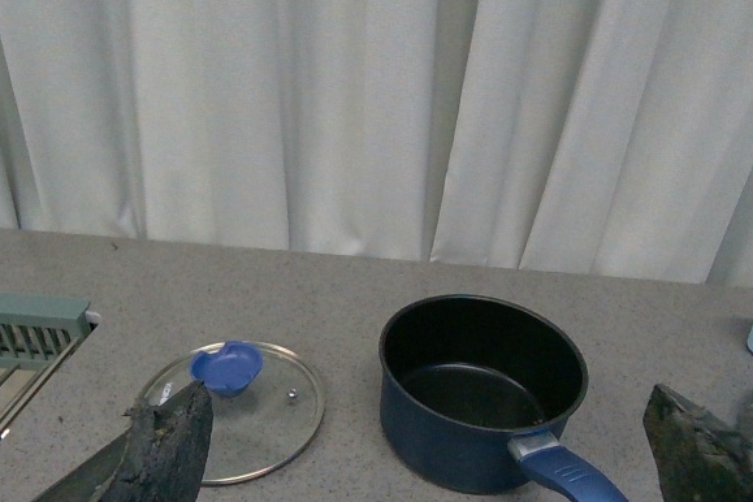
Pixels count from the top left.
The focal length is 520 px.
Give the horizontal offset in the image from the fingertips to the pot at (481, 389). right: 9.3 centimetres
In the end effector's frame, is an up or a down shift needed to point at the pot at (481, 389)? down
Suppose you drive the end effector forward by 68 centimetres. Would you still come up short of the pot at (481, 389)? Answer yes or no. no
